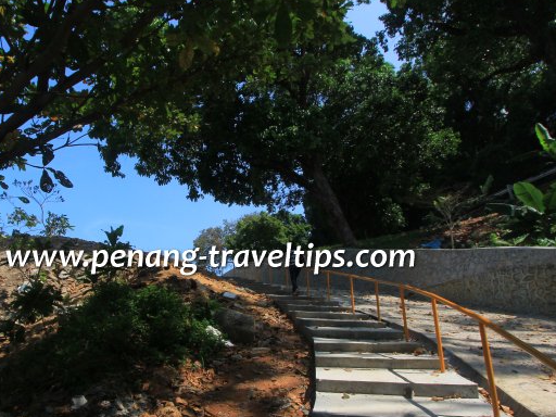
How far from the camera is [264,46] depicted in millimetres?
5418

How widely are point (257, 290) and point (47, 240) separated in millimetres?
7034

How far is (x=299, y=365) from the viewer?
19.3 feet

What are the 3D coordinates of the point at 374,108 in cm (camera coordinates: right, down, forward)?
(342, -363, 1764)

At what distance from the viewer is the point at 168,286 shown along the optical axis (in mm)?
7559

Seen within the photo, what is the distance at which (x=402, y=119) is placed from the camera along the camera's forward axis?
1806 centimetres

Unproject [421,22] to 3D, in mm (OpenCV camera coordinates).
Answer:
(4545, -5973, 16013)

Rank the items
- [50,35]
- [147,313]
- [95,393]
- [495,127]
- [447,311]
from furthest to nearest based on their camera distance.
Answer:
[495,127], [447,311], [147,313], [95,393], [50,35]

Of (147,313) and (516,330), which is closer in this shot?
(147,313)

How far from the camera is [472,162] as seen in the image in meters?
26.2

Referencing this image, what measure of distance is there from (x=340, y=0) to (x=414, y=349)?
4344 mm

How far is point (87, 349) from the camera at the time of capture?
487 cm

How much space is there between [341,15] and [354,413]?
3750 mm

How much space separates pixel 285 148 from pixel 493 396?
42.3ft

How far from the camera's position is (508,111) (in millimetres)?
27292

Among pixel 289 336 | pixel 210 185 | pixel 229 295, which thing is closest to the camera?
pixel 289 336

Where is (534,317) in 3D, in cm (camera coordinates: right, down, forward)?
(466, 203, 899)

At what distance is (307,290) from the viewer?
39.6 ft

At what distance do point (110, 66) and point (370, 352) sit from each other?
479cm

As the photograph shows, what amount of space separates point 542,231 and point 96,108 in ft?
37.1

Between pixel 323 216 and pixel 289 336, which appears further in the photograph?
pixel 323 216

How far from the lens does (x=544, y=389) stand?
478 cm

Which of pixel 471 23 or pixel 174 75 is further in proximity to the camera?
pixel 471 23
